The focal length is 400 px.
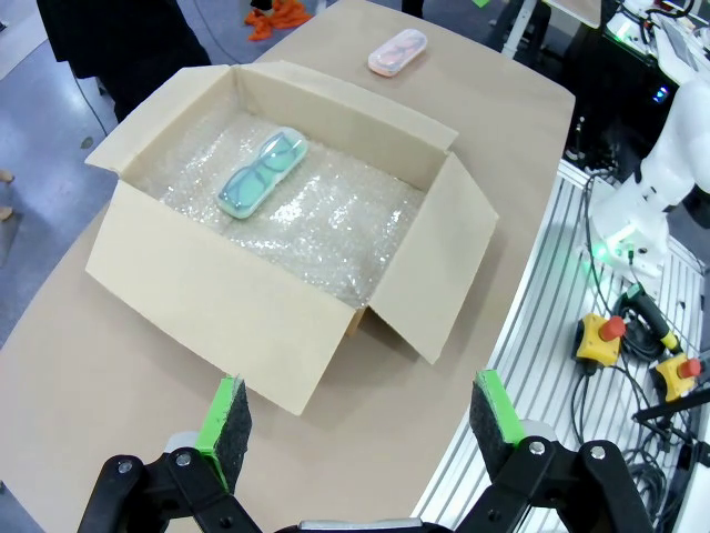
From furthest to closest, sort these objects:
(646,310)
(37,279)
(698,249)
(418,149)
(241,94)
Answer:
(698,249) → (37,279) → (646,310) → (241,94) → (418,149)

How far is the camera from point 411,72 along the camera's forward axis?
71.6 cm

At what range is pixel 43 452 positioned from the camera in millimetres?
373

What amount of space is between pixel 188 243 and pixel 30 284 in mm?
1522

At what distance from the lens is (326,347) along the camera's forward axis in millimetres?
400

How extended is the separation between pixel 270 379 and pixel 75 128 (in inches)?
83.46

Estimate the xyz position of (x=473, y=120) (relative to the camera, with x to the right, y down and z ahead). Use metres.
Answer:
(0.216, -0.276, 0.675)

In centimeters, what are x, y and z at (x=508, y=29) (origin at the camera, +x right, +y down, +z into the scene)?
(99.7, -157.3, 214.1)

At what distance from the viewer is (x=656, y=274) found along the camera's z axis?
72.8 centimetres

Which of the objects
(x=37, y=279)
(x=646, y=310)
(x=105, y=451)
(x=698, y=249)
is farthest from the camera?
(x=698, y=249)

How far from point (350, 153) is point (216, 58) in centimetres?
188.8

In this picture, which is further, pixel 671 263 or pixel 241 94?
pixel 671 263

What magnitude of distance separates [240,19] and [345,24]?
1.914m

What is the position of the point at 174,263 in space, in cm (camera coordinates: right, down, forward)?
(-20.2, -1.0, 42.2)

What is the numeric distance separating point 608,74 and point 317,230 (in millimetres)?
1681

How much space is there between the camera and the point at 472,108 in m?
0.689

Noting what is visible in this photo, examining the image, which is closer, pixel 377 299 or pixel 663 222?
pixel 377 299

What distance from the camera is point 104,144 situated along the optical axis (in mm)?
478

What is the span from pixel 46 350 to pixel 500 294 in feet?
2.101

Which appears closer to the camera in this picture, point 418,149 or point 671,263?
point 418,149

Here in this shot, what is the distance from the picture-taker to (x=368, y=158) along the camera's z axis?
584 mm

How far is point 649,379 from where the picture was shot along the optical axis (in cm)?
65.9

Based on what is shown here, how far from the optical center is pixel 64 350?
1.425 feet
